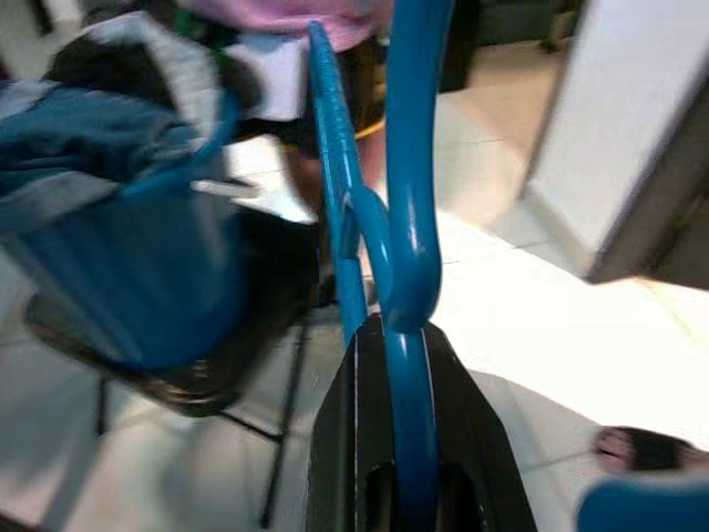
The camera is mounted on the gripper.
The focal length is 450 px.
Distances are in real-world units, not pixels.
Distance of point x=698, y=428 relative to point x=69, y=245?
Roughly 115.5 cm in a straight line.
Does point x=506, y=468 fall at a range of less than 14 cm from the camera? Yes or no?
Yes.
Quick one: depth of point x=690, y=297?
That's 117.6 cm.
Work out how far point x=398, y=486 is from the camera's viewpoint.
The camera is 6.5 cm from point x=398, y=486.
